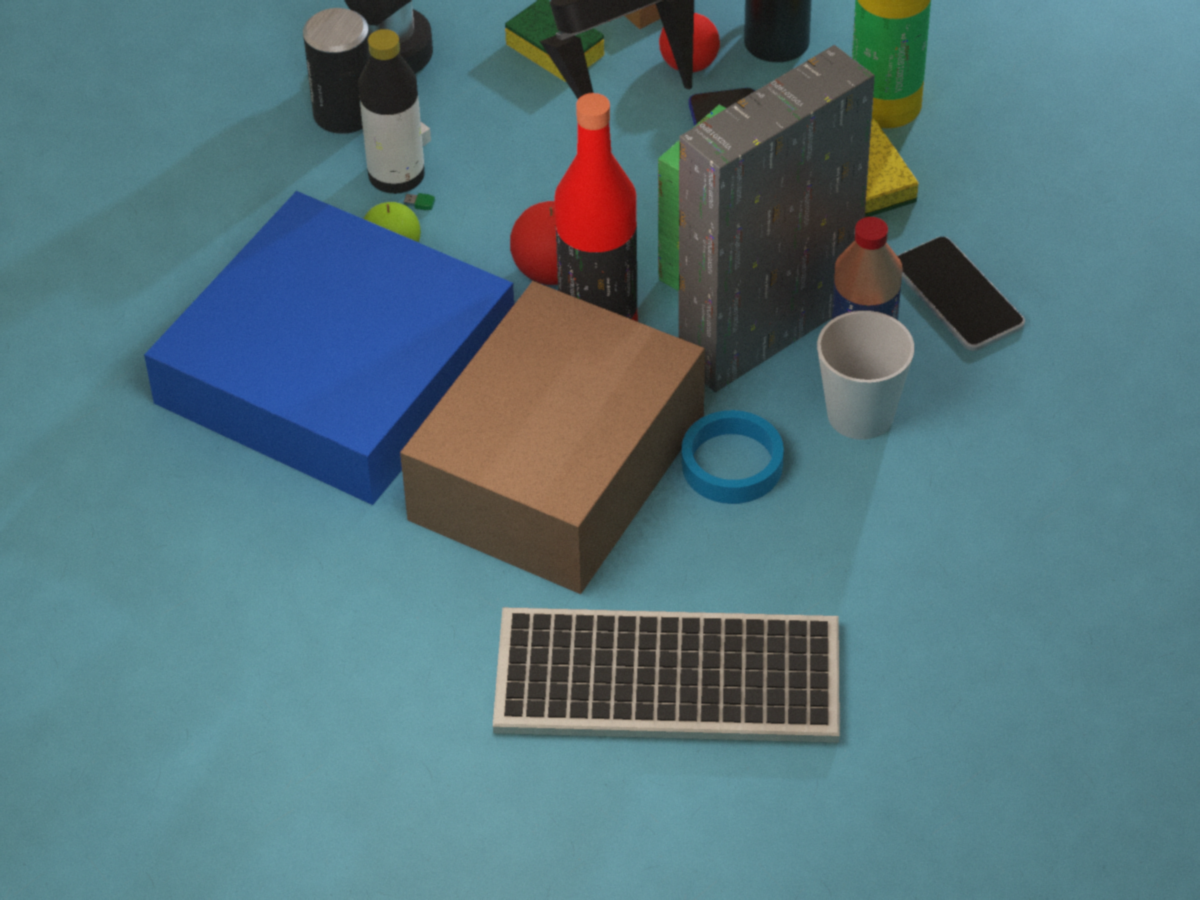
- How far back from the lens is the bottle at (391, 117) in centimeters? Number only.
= 297
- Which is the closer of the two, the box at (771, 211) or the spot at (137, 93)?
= box at (771, 211)
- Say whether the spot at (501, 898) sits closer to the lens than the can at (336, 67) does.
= Yes
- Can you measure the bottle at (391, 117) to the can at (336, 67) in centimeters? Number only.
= 10
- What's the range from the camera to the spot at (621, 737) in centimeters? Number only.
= 261
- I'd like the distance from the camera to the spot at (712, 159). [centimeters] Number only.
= 264
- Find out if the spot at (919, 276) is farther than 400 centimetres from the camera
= No
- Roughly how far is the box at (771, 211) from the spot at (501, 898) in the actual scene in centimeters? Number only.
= 68
